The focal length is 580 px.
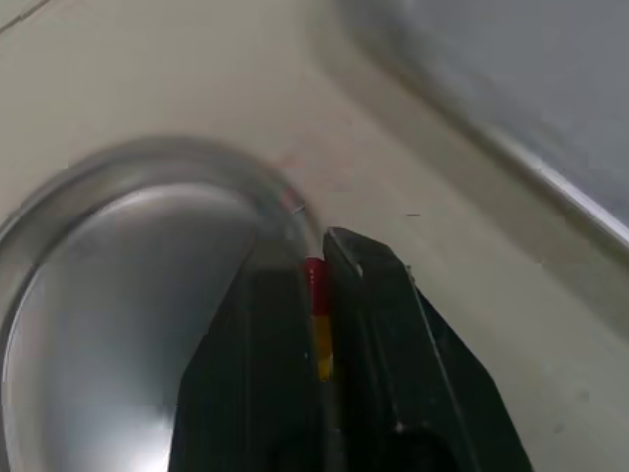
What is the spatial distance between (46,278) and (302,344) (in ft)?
0.292

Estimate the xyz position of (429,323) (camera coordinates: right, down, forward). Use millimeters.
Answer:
(14, 10, 72)

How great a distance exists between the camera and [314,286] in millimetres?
87

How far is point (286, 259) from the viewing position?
0.080 metres

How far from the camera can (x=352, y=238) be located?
0.088 meters

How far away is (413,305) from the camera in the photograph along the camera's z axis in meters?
0.073

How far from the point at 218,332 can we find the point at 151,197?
0.245ft

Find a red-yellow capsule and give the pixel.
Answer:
(317, 307)

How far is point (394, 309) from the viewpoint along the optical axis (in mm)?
71

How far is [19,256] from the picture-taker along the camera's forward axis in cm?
13.1

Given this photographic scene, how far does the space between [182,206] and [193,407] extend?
8.0 centimetres

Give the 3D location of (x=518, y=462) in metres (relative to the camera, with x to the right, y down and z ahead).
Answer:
(0.020, 0.022, 0.061)

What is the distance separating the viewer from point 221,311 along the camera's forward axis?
7.2 cm

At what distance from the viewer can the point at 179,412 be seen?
0.062 m
